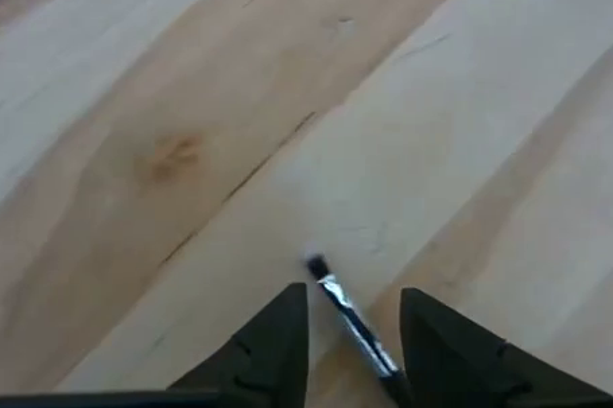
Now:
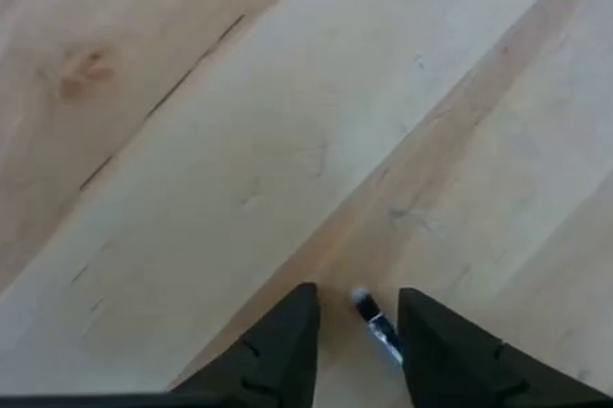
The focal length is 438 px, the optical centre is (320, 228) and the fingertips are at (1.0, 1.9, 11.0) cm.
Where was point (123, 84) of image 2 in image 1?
[206, 168]
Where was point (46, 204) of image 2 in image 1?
[131, 276]
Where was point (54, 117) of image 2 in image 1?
[145, 197]
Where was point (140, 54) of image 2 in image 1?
[224, 142]
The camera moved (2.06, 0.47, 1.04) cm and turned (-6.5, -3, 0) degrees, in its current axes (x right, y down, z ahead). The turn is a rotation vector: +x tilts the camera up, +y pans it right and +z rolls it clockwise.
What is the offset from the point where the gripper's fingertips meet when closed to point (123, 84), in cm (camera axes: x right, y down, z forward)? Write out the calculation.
Match in image 1: (206, 168)
Lens distortion: small
With the camera's turn undone = (206, 168) rotated by (6.5, 3, 0) degrees = (228, 117)
Parallax in x = 228 - 123 = 105 px
Pixels from centre = 228 - 320 = -92 px
Depth = (focal length * move right - pixels from centre * move ahead) / parallax = (438 * 2.06 - (-92) * 1.04) / 105 = (902.28 - (-95.68)) / 105 = 997.96 / 105 = 9.5 cm
Right of the camera = (x - centre x) * depth / focal length = (123 - 320) * 9.5 / 438 = -4.3 cm
Down from the camera = (y - centre y) * depth / focal length = (84 - 228) * 9.5 / 438 = -3.1 cm
From the fingertips = (right, down, depth) - fingertips = (-4.3, -3.1, 9.5) - (1.0, 1.9, 11.0) = (-5.3, -5.0, -1.5) cm
Between the fingers? no
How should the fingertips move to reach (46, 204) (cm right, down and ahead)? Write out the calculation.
Match in image 1: (131, 276)
Lens distortion: small
With the camera's turn undone = (131, 276) rotated by (6.5, 3, 0) degrees = (159, 226)
Parallax in x = 159 - 46 = 113 px
Pixels from centre = 159 - 320 = -161 px
Depth = (focal length * move right - pixels from centre * move ahead) / parallax = (438 * 2.06 - (-161) * 1.04) / 113 = (902.28 - (-167.44)) / 113 = 1069.72 / 113 = 9.5 cm
Right of the camera = (x - centre x) * depth / focal length = (46 - 320) * 9.5 / 438 = -5.9 cm
Down from the camera = (y - centre y) * depth / focal length = (204 - 228) * 9.5 / 438 = -0.5 cm
From the fingertips = (right, down, depth) - fingertips = (-5.9, -0.5, 9.5) - (1.0, 1.9, 11.0) = (-6.9, -2.4, -1.5) cm
Between the fingers? no
